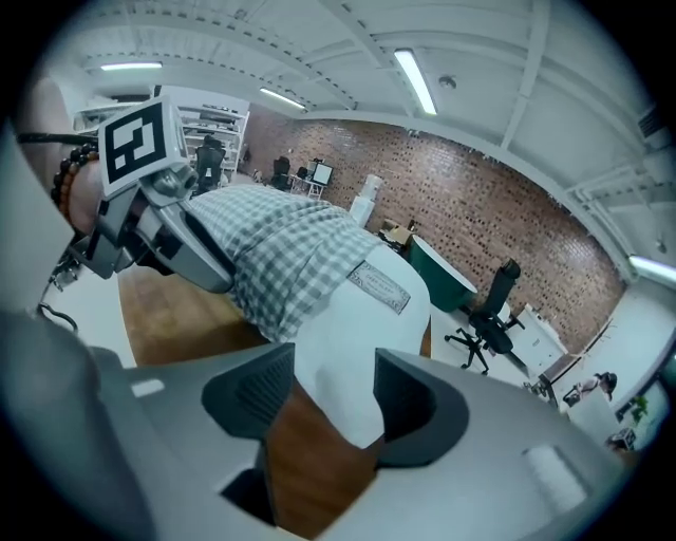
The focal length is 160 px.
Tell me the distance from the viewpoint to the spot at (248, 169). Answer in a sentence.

The camera is 19.9 ft from the spot at (248, 169).

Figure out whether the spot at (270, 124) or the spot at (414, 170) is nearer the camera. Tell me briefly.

Going with the spot at (414, 170).

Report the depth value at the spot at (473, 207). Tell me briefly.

Around 7.2 ft.

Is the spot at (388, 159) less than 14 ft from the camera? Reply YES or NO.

YES

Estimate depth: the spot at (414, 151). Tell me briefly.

About 8.4 ft from the camera.

